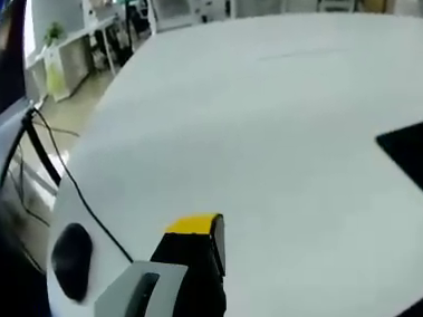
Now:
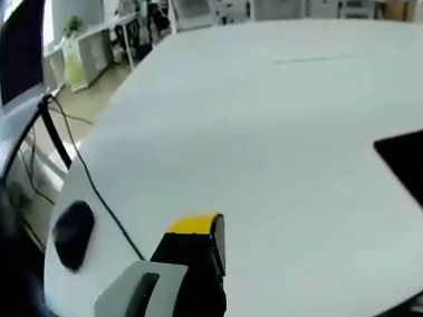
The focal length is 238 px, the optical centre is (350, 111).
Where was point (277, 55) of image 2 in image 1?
[263, 51]
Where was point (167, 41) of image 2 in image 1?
[148, 43]
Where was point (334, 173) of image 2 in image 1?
[339, 171]
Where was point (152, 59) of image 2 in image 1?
[134, 62]
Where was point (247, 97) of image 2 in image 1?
[238, 97]
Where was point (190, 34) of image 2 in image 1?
[170, 34]
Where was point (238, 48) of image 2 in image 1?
[222, 46]
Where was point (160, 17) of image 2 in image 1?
[139, 19]
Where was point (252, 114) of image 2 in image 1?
[246, 114]
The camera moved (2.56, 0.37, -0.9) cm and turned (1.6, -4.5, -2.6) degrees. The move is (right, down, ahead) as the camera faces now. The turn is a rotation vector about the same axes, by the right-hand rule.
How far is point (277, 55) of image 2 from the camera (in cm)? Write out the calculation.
Same point in image 1: (263, 51)
Lens distortion: too large to triangulate
Depth by eye ≈ 65.6 cm
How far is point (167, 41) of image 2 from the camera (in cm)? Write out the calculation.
Same point in image 1: (148, 43)
Lens distortion: too large to triangulate
Depth by eye ≈ 76.8 cm
